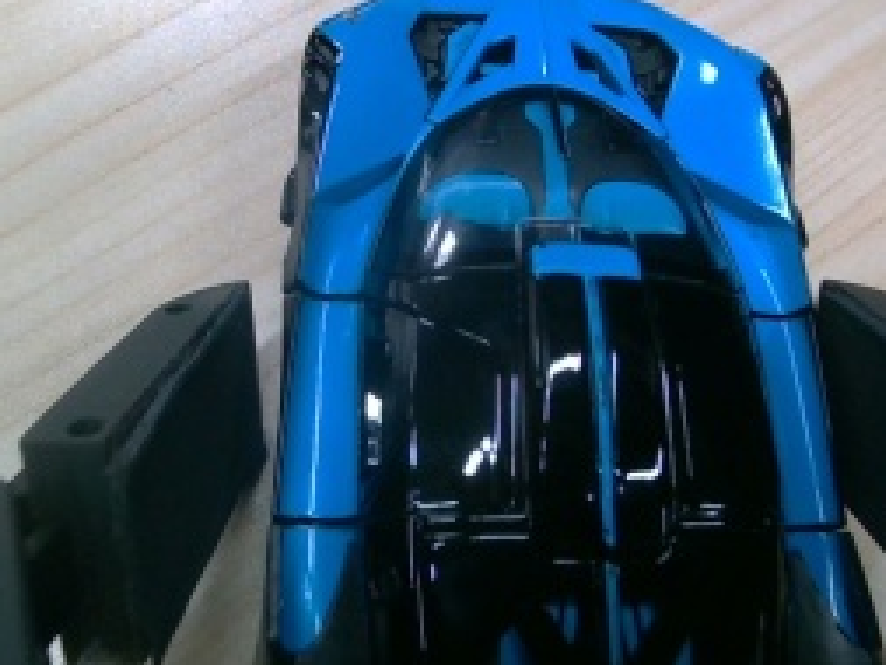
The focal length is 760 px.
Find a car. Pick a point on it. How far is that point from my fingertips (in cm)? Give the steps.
Where the fingertips would meet: at (520, 330), depth ≈ 11.4 cm
Car: at (562, 533), depth ≈ 6.2 cm
Ahead = object depth - fingertip depth = 6.2 - 11.4 = -5.2 cm
Right of the fingertips ≈ -0.1 cm
Down from the fingertips ≈ 1.3 cm
Total distance = √(ahead² + right² + down²) = √((-5.2)² + (-0.1)² + 1.3²) = 5.4 cm
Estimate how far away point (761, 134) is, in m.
0.091
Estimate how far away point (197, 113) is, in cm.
12.4
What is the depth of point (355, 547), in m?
0.066
